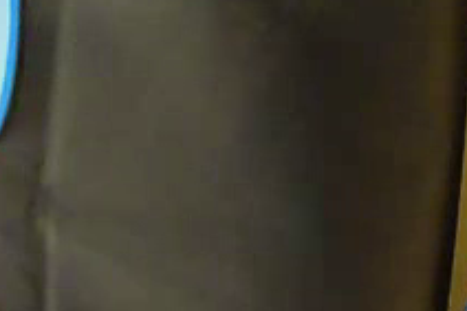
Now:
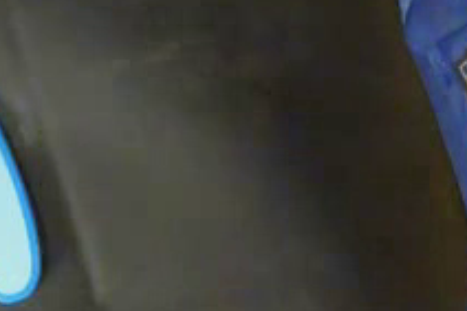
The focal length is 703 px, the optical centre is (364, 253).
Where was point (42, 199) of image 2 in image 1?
[31, 61]
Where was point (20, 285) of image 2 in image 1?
out of view
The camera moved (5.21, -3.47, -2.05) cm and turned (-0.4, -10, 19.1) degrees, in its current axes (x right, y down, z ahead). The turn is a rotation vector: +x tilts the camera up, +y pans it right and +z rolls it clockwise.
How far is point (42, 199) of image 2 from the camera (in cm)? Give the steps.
In image 1: (31, 61)
Lens distortion: too large to triangulate
Depth by eye ≈ 48.1 cm
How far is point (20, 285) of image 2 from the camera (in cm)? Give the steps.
In image 1: out of view, so can't triangulate
Depth by eye ≈ 47.7 cm
